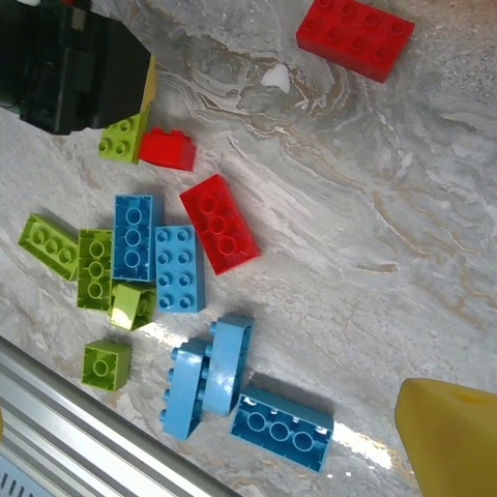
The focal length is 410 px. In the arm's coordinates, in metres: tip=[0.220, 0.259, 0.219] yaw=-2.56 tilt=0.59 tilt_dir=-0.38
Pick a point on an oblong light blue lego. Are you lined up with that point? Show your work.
Oblong light blue lego: pixel (138, 212)
Spot straight below the gripper: (300, 305)
Error right in the image ≈ -0.116 m
Error up in the image ≈ 0.069 m
Image right, in the arm's axes = (cos(yaw), sin(yaw)) = (cos(-2.56), sin(-2.56)) = (-0.836, -0.549)
Image up, in the arm's axes = (-sin(yaw), cos(yaw)) = (0.549, -0.836)
Move = error right * image right + error up * image up = -0.116 * (-0.836, -0.549) + 0.069 * (0.549, -0.836) = (0.135, 0.006) m
New position = tip + move = (0.220, 0.259) + (0.135, 0.006) = (0.355, 0.265) m
Length of the move = sqrt(0.135^2 + 0.006^2) = 0.135 m
Lined up (within 0.02 m)? 0.135 >= 0.02, so no
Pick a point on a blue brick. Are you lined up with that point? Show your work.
Blue brick: pixel (179, 256)
Spot straight below the gripper: (300, 305)
Error right in the image ≈ -0.081 m
Error up in the image ≈ 0.035 m
Image right, in the arm's axes = (cos(yaw), sin(yaw)) = (cos(-2.56), sin(-2.56)) = (-0.836, -0.549)
Image up, in the arm's axes = (-sin(yaw), cos(yaw)) = (0.549, -0.836)
Move = error right * image right + error up * image up = -0.081 * (-0.836, -0.549) + 0.035 * (0.549, -0.836) = (0.087, 0.015) m
New position = tip + move = (0.220, 0.259) + (0.087, 0.015) = (0.307, 0.274) m
Length of the move = sqrt(0.087^2 + 0.015^2) = 0.088 m
Lined up (within 0.02 m)? 0.088 >= 0.02, so no
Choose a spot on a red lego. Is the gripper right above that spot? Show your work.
Red lego: pixel (209, 204)
Spot straight below the gripper: (300, 305)
Error right in the image ≈ -0.058 m
Error up in the image ≈ 0.072 m
Image right, in the arm's axes = (cos(yaw), sin(yaw)) = (cos(-2.56), sin(-2.56)) = (-0.836, -0.549)
Image up, in the arm's axes = (-sin(yaw), cos(yaw)) = (0.549, -0.836)
Move = error right * image right + error up * image up = -0.058 * (-0.836, -0.549) + 0.072 * (0.549, -0.836) = (0.088, -0.028) m
New position = tip + move = (0.220, 0.259) + (0.088, -0.028) = (0.308, 0.231) m
Length of the move = sqrt(0.088^2 + (-0.028)^2) = 0.092 m
Lined up (within 0.02 m)? 0.092 >= 0.02, so no
